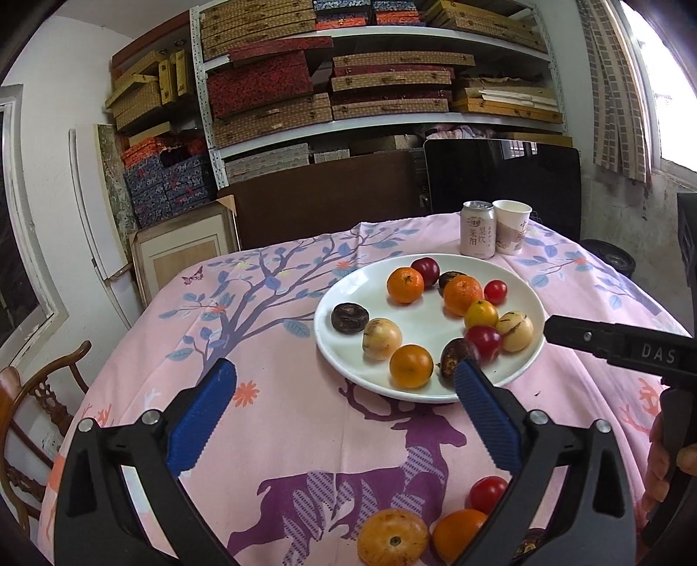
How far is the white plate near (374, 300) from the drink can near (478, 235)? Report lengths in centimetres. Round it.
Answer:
approx. 21 centimetres
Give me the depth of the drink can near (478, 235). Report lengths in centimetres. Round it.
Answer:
approx. 39 centimetres
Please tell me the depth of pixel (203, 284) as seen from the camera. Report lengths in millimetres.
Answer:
approx. 500 millimetres
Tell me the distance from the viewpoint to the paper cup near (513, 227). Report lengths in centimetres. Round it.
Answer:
approx. 38 centimetres
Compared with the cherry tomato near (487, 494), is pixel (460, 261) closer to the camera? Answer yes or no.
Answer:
no
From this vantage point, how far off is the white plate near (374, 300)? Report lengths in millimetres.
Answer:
approx. 348 millimetres
